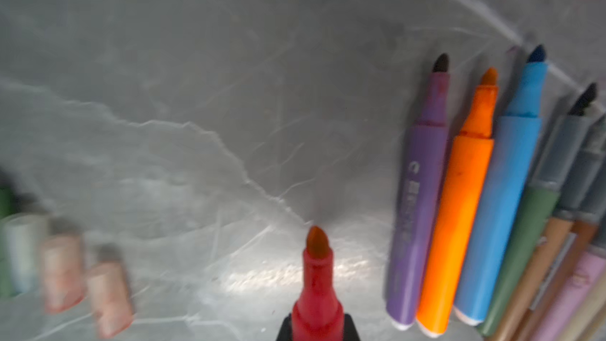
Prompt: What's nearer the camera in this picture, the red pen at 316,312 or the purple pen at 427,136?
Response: The red pen.

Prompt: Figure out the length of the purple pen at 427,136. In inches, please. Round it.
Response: About 5 in.

